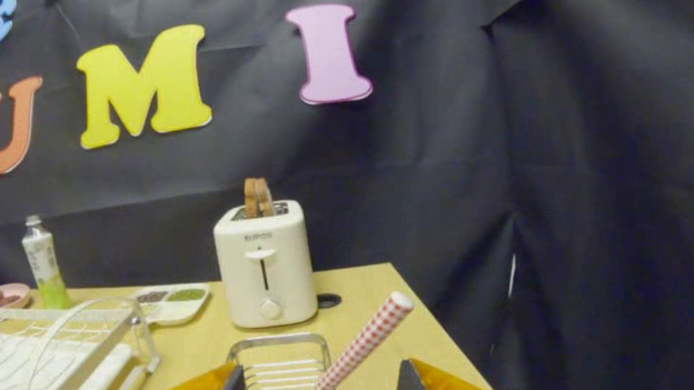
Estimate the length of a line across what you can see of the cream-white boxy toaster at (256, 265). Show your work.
Physical size ≈ 12.0 cm
Edge pixels: (220, 271), (309, 258)
Size in pixels = √((309 − 220)² + (271 − 258)²) = 90 px
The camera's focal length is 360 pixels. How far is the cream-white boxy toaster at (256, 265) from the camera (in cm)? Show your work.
Distance = focal length × physical size ÷ size in pixels = 360 × 12.0 ÷ 90 = 48.0 cm
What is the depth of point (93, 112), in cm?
70.1
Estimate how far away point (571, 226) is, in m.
0.59
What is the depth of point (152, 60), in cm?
69.8
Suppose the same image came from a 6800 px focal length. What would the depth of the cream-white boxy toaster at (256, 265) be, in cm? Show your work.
Distance = focal length × physical size ÷ size in pixels = 6800 × 12.0 ÷ 90 = 906.7 cm
